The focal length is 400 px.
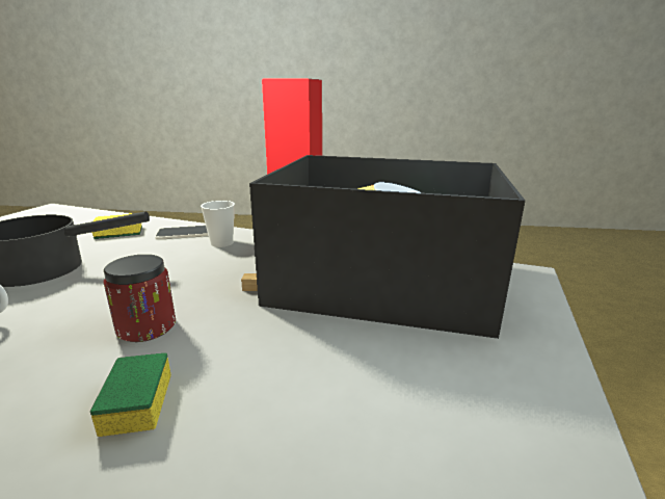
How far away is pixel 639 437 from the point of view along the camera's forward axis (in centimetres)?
128.9

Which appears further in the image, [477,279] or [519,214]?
[477,279]

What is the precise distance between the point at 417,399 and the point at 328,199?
30.3 cm

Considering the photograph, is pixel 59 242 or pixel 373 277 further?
pixel 59 242

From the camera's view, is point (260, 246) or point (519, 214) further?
point (260, 246)

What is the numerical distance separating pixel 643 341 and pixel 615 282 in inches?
25.67

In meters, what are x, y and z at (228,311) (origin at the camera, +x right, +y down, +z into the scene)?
(-0.181, 0.107, 0.683)

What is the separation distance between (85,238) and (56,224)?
128 mm

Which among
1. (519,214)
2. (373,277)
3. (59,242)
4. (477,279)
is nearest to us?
(519,214)

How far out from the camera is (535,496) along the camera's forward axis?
0.37 meters

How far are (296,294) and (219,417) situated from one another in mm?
251

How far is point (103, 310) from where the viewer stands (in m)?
0.68

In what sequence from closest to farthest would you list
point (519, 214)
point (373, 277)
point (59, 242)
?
point (519, 214) → point (373, 277) → point (59, 242)

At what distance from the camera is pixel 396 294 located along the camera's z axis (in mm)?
626

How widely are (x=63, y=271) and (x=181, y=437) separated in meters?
0.56

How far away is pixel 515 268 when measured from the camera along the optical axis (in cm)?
85.2

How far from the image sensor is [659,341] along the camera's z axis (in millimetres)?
1783

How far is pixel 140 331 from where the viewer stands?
586 mm

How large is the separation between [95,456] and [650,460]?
1.52 metres

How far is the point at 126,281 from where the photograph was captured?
0.56 m

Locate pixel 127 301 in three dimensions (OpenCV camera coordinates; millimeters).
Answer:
(-294, 75, 566)

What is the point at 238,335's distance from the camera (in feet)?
2.02

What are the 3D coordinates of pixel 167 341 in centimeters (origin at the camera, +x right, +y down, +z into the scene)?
(-25.0, 14.0, 60.1)
